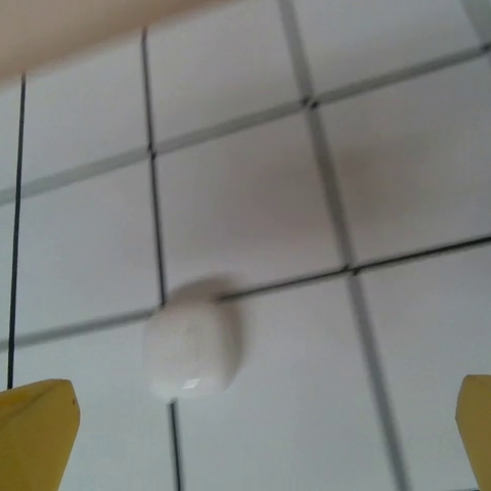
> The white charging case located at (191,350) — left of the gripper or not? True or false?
true
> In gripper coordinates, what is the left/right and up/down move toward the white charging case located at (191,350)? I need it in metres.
0.034 metres to the left and 0.058 metres down
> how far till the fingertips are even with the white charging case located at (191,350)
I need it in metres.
0.085 metres
